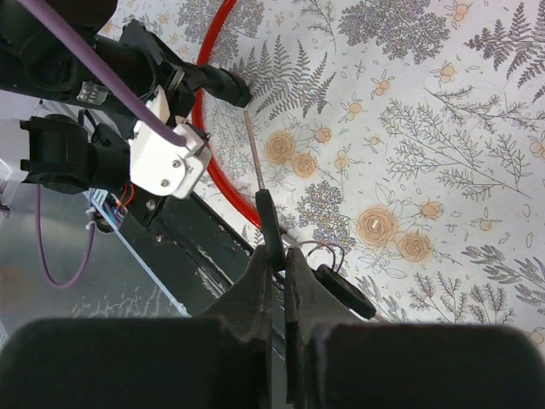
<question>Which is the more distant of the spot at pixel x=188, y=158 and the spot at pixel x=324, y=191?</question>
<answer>The spot at pixel x=324, y=191.</answer>
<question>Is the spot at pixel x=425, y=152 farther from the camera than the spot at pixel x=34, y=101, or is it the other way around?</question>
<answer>The spot at pixel x=34, y=101.</answer>
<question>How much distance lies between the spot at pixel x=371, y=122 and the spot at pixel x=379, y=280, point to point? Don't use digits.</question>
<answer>Sixteen centimetres.</answer>
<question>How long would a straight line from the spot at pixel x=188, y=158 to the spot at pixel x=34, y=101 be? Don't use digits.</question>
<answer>Sixty-two centimetres.</answer>
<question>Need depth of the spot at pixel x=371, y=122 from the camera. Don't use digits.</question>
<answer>Thirty-eight centimetres.</answer>
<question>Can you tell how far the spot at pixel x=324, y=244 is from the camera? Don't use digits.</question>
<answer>Thirty-nine centimetres.</answer>
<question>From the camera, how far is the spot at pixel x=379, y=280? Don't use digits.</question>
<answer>Thirty-six centimetres.</answer>
